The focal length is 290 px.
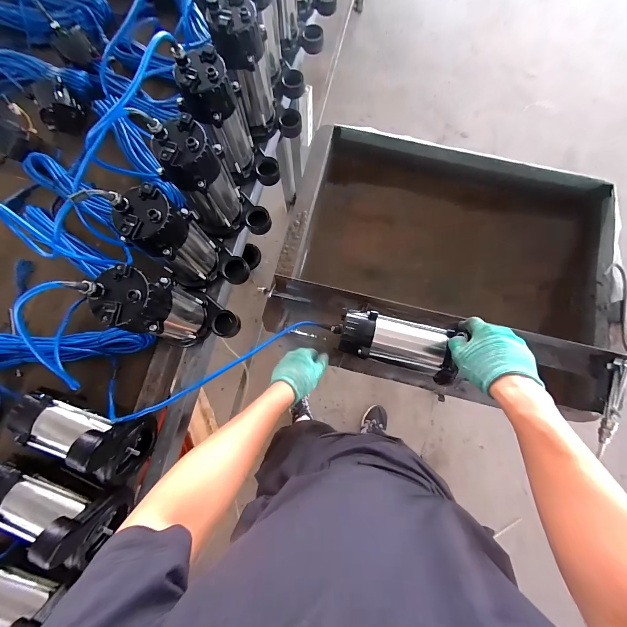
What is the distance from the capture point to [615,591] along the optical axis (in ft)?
0.859

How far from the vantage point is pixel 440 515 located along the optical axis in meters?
0.310

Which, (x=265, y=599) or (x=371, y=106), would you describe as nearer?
(x=265, y=599)

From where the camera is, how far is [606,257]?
0.676m

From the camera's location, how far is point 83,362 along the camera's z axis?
23.96 inches

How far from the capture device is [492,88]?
73.79 inches

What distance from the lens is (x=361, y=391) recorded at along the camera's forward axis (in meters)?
1.395

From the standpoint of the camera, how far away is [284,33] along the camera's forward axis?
714mm

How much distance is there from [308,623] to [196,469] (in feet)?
0.746

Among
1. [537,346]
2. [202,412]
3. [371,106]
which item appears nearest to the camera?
[537,346]

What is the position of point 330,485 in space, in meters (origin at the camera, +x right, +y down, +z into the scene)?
(0.020, 0.205, 0.342)

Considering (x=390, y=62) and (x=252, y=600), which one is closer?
(x=252, y=600)

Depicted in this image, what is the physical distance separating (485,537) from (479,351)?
0.745 ft

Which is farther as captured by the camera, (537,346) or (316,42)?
(316,42)

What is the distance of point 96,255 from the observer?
632mm

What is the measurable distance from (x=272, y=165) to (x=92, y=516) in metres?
0.740

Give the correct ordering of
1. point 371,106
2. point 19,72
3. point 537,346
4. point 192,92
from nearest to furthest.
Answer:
point 192,92 < point 537,346 < point 19,72 < point 371,106

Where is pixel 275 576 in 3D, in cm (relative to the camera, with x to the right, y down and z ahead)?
(-2.7, 18.7, 20.5)

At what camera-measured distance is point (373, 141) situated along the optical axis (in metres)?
0.751

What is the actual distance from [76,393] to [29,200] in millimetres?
484

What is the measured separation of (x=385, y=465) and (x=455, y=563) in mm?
146

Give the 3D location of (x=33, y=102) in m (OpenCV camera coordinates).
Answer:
(-0.669, -0.503, 0.684)

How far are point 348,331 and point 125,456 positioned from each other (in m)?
0.480
